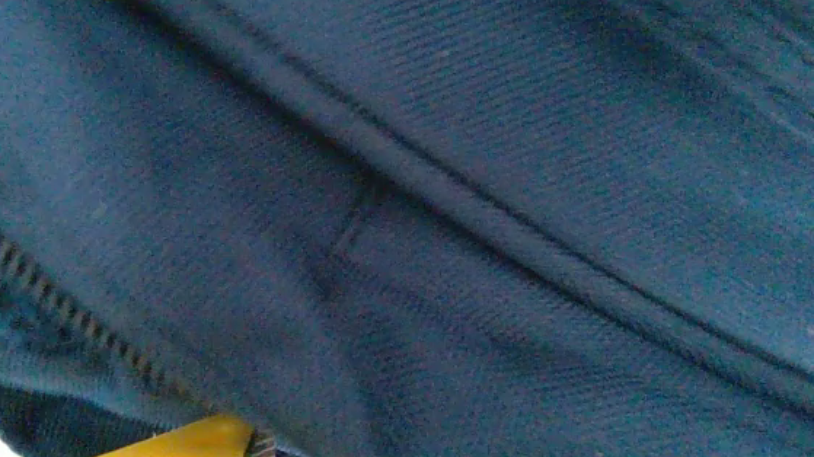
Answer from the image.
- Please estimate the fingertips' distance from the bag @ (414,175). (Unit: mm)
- About 55 mm.
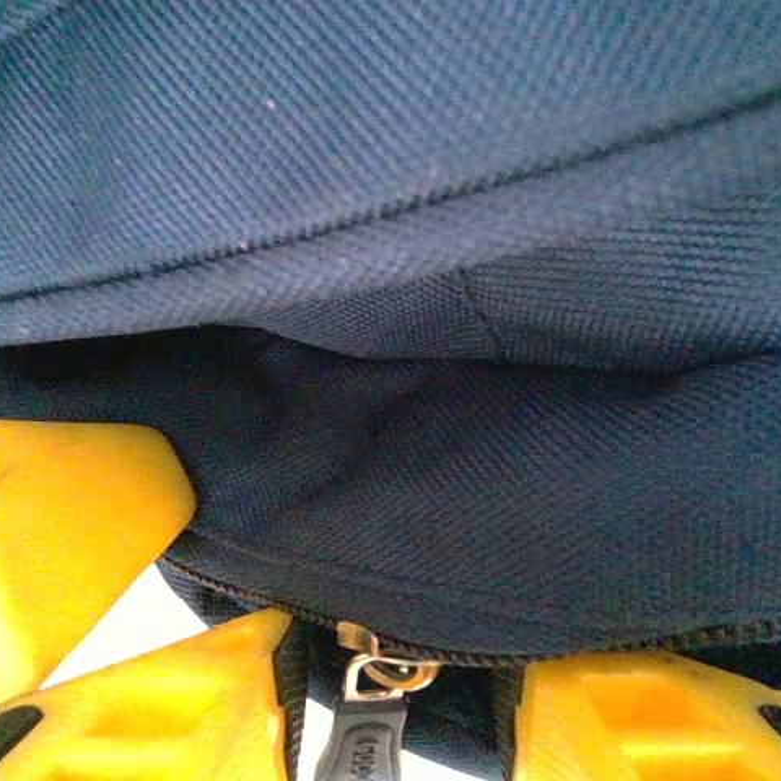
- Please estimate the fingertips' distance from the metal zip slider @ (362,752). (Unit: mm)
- About 16 mm.
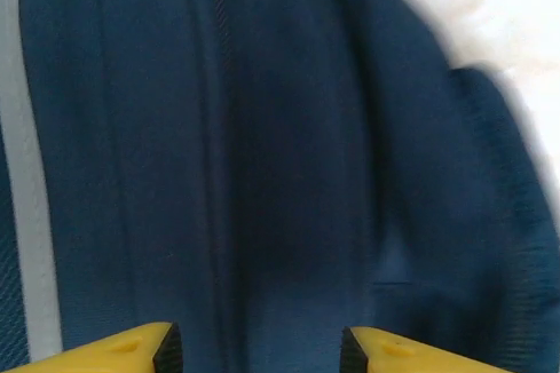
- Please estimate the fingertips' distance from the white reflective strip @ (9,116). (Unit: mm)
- About 130 mm.
